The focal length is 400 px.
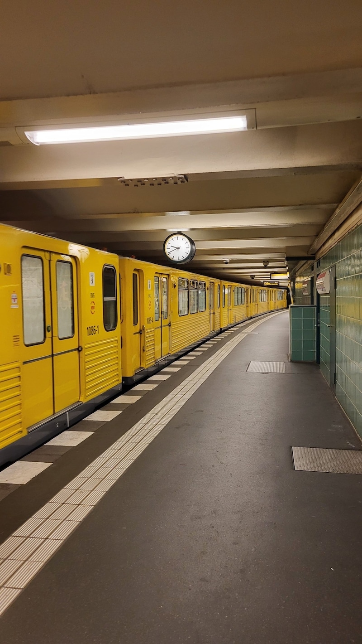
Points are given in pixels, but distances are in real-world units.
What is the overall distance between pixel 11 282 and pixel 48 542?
2.26 metres

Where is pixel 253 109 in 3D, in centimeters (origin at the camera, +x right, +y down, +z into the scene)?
(49, -143, 270)

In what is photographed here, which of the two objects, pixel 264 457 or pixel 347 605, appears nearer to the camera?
pixel 347 605

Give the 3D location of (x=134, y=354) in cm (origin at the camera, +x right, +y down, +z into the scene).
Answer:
(-87, 60, 749)

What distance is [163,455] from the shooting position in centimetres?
417

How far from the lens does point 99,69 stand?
2406 mm

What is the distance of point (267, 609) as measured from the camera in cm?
213

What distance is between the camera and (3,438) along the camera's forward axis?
3.74m

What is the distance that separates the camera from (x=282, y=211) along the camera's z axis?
617 cm

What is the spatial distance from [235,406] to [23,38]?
16.5 feet

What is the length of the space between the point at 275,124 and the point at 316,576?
9.90 ft

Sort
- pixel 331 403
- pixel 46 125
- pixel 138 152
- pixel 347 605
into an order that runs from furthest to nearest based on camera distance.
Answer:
pixel 331 403
pixel 138 152
pixel 46 125
pixel 347 605

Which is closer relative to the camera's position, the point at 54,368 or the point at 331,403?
the point at 54,368

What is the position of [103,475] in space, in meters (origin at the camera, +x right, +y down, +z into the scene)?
(-0.72, 1.42, 3.72)

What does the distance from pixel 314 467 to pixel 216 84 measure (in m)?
3.34

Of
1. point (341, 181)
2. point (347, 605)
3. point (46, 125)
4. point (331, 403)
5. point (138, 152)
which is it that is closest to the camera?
point (347, 605)

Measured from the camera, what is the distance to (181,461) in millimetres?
4012

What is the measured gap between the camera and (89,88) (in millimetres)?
2576

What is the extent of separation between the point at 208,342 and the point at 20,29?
12.7m

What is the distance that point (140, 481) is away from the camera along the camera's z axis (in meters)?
3.58

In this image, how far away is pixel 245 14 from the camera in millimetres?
2004

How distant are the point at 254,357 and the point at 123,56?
8991 millimetres

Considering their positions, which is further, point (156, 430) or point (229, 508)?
point (156, 430)
